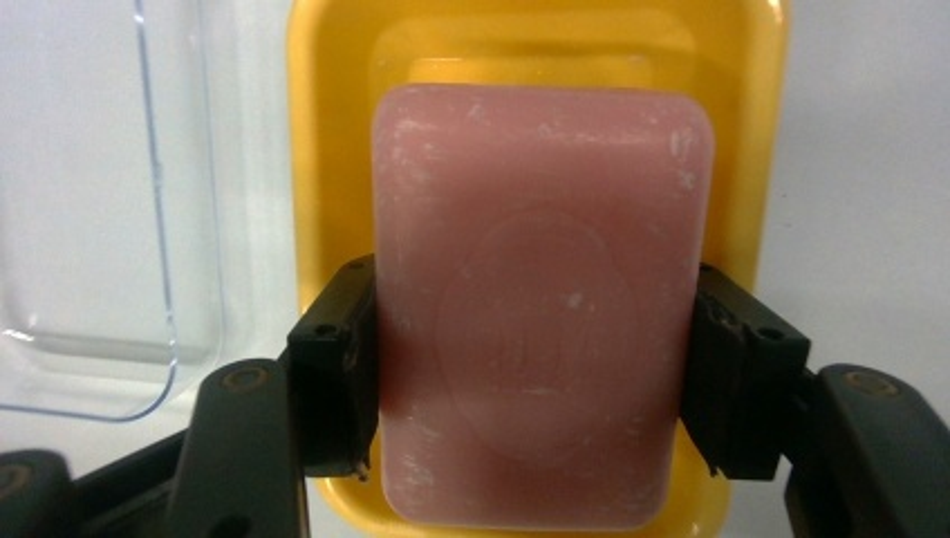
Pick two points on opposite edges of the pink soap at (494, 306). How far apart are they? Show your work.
Actual span: about 5.0 cm
Edges: (379, 303), (690, 312)
Apparent span = sqrt((690 - 379)^2 + (312 - 303)^2) = 311 px
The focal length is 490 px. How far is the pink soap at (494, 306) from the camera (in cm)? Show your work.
Depth = focal length * actual span / apparent span = 490 * 5.0 / 311 = 7.9 cm
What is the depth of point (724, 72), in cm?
9.3
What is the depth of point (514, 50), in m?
0.113
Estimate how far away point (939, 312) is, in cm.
11.8
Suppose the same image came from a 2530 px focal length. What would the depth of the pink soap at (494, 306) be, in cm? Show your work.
Depth = focal length * actual span / apparent span = 2530 * 5.0 / 311 = 40.7 cm
